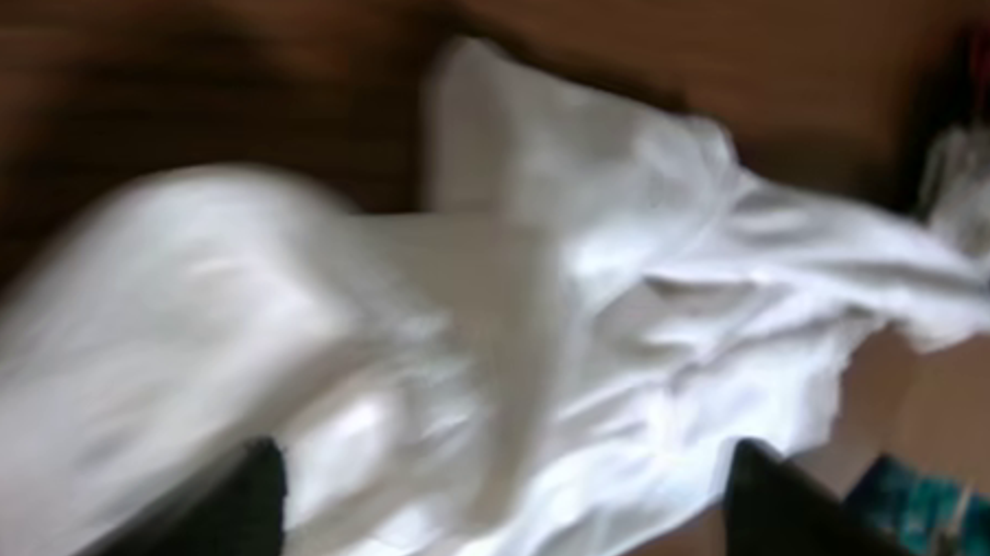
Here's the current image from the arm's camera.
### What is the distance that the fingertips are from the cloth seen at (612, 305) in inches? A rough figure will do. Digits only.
8

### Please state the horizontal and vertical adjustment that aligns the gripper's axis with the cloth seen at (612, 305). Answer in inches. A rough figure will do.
right: 2, down: 3

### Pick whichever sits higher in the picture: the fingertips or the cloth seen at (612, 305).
the cloth seen at (612, 305)

